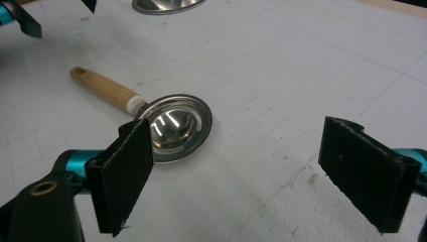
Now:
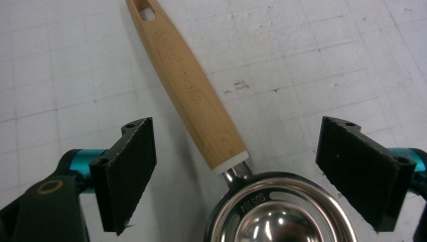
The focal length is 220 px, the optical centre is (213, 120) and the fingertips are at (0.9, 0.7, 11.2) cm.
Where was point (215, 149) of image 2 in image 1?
[123, 98]
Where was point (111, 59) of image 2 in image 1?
[66, 100]
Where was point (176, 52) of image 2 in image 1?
[99, 77]
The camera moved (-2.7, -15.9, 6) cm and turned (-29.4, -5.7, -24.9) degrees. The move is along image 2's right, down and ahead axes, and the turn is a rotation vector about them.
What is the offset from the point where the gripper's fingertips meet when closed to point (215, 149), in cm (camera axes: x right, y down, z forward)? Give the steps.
In image 1: (123, 98)
Lens distortion: small
Corrected for the turn = (123, 98) rotated by (29.4, 5.7, 24.9) degrees = (177, -71)
Shift in y = -71 - 149 = -220 px
Pixels from centre = -71 - 120 = -191 px
Depth = (focal length · move down - pixels from centre · move ahead) / shift = (220 · (-15.9) - (-191) · 6) / (-220) = (-3498 - (-1146)) / (-220) = -2352 / (-220) = 10.7 cm
Right of the camera = (x - centre x) · depth / focal length = (215 - 213) · 10.7 / 220 = 0.1 cm
Down from the camera = (y - centre y) · depth / focal length = (149 - 120) · 10.7 / 220 = 1.4 cm
Offset = (right, down, depth) - fingertips = (0.1, 1.4, 10.7) - (0.9, 0.7, 11.2) = (-0.8, 0.7, -0.5) cm
Between the fingers? yes
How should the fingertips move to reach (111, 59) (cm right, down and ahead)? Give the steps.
In image 1: (66, 100)
Lens distortion: small
Corrected for the turn = (66, 100) rotated by (29.4, 5.7, 24.9) degrees = (113, -99)
Shift in y = -99 - 59 = -158 px
Pixels from centre = -99 - 120 = -219 px
Depth = (focal length · move down - pixels from centre · move ahead) / shift = (220 · (-15.9) - (-219) · 6) / (-158) = (-3498 - (-1314)) / (-158) = -2184 / (-158) = 13.8 cm
Right of the camera = (x - centre x) · depth / focal length = (111 - 213) · 13.8 / 220 = -6.4 cm
Down from the camera = (y - centre y) · depth / focal length = (59 - 120) · 13.8 / 220 = -3.8 cm
Offset = (right, down, depth) - fingertips = (-6.4, -3.8, 13.8) - (0.9, 0.7, 11.2) = (-7.3, -4.5, 2.6) cm
Between the fingers? no
